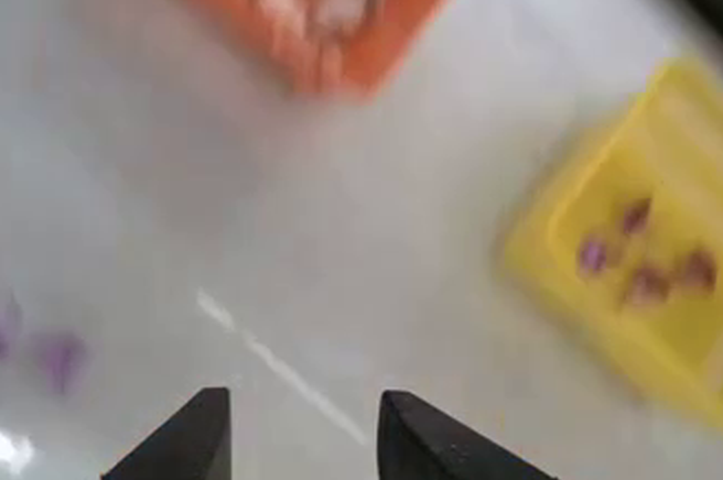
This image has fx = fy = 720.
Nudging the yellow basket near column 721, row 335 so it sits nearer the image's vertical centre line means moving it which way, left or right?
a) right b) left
b) left
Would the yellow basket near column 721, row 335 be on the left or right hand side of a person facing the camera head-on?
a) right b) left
b) left
